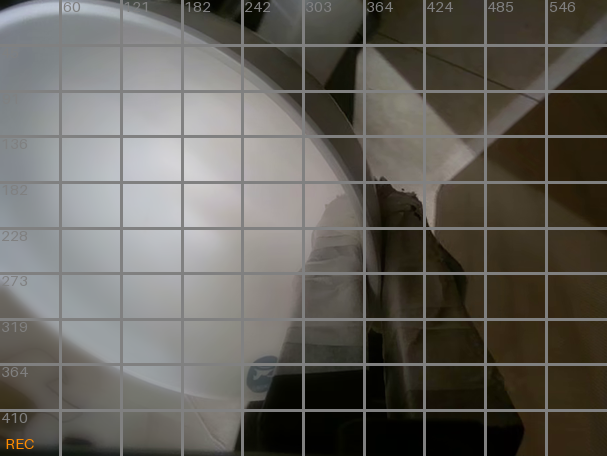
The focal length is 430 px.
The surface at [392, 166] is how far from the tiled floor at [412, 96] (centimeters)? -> 11.8 centimeters
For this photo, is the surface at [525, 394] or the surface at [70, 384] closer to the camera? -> The surface at [525, 394]
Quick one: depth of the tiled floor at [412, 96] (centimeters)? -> 64.1 centimeters
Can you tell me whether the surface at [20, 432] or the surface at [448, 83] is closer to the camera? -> The surface at [448, 83]
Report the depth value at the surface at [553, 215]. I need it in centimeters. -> 38.8 centimeters
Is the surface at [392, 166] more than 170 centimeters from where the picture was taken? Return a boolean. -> False
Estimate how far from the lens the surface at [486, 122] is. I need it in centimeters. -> 63.2 centimeters
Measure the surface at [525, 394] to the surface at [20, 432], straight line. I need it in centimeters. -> 176.5 centimeters
